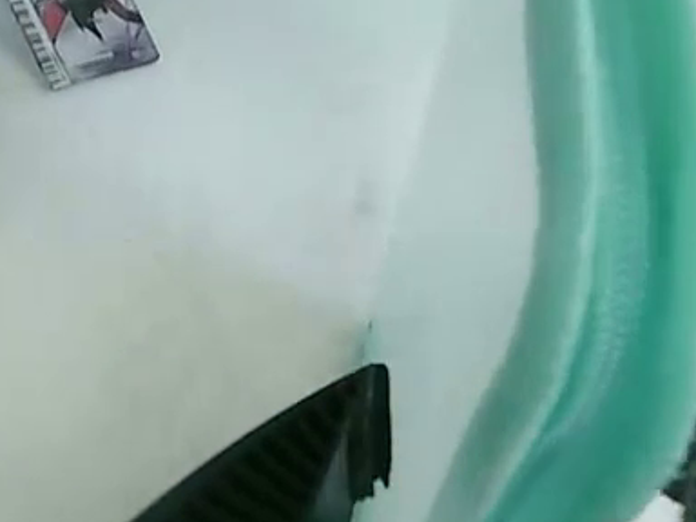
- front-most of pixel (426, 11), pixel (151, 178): pixel (151, 178)
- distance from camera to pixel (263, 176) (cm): 32.1
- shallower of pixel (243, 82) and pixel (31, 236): pixel (31, 236)
